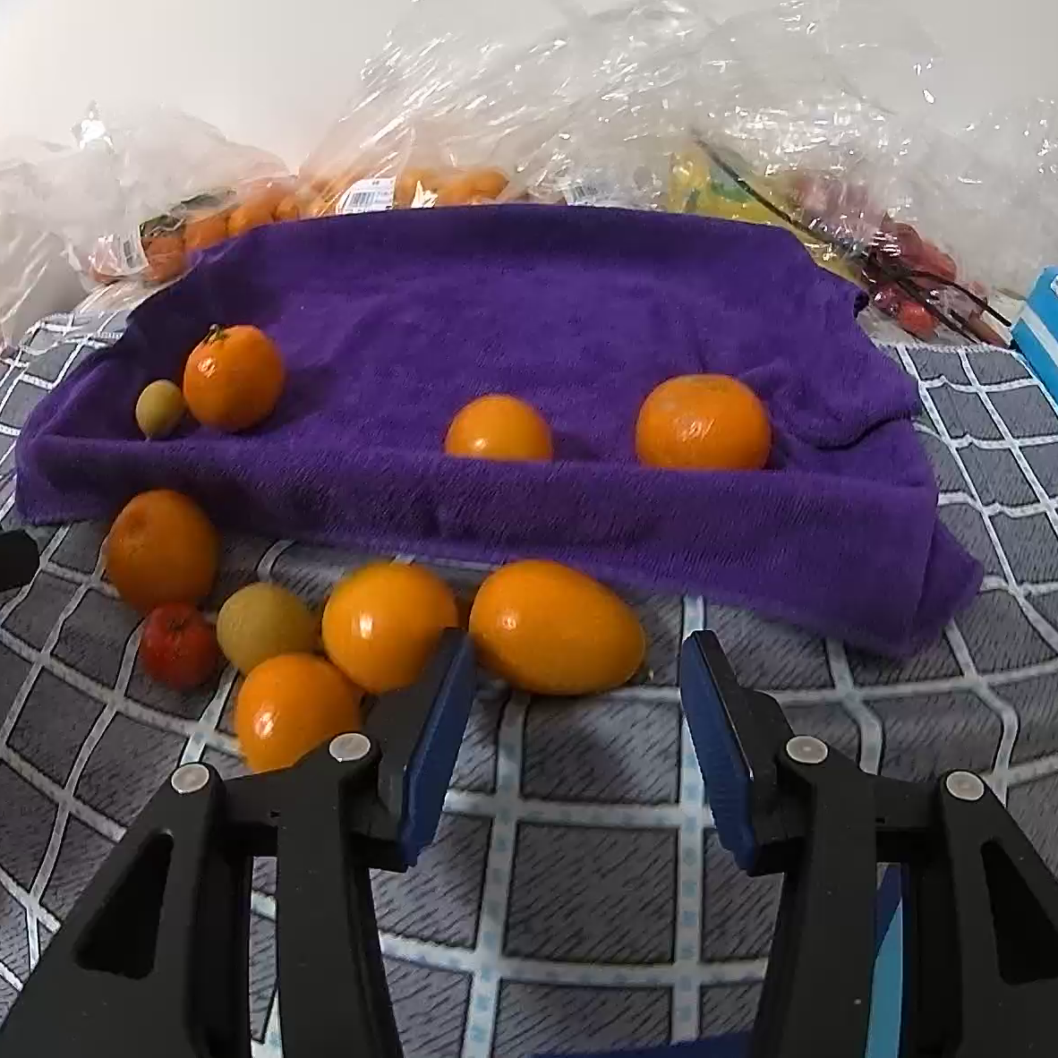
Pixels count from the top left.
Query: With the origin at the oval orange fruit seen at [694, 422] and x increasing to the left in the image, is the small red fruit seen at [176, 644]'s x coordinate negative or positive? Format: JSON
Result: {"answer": "positive"}
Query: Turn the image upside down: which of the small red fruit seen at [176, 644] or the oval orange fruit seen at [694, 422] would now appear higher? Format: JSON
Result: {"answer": "the small red fruit"}
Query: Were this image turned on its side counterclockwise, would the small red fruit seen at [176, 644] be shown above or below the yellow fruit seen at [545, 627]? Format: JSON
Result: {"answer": "below"}
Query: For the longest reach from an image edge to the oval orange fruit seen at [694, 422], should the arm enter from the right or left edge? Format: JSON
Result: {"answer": "left"}
